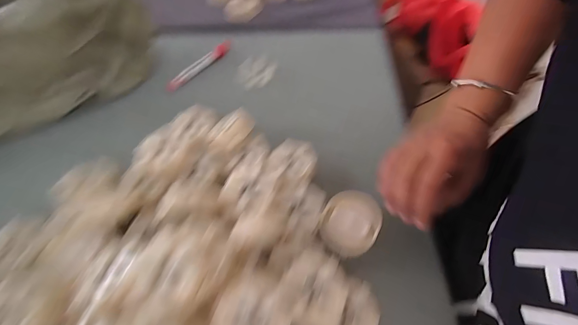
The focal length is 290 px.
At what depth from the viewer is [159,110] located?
1.525 feet

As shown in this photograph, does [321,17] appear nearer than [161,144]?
No

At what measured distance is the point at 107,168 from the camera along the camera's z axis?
0.356m

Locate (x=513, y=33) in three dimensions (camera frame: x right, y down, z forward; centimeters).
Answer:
(22.4, -12.8, 28.4)

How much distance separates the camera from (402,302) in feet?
1.052

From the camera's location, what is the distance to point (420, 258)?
34.6 centimetres

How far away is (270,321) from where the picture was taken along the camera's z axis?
0.776ft

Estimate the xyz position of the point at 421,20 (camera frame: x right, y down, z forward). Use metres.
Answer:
(0.473, -0.510, 1.024)

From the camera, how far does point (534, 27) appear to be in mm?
274

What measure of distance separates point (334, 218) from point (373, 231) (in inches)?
1.79

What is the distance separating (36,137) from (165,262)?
362 mm

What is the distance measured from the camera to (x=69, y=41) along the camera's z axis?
0.414 m

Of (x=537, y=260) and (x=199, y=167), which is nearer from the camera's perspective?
(x=537, y=260)

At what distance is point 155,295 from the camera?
0.218 m

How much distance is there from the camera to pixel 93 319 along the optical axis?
22.8cm

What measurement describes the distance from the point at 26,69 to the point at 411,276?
0.580 meters

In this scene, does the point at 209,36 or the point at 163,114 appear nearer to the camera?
the point at 163,114

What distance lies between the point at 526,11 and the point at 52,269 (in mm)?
502

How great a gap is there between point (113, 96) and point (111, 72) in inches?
1.50

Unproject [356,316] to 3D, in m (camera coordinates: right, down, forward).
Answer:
(0.064, 0.147, 0.273)

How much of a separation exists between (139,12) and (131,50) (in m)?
0.108

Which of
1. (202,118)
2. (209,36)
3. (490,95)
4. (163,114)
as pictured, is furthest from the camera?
(209,36)

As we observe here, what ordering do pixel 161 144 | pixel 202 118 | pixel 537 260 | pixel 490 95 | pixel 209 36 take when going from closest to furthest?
pixel 537 260
pixel 490 95
pixel 161 144
pixel 202 118
pixel 209 36
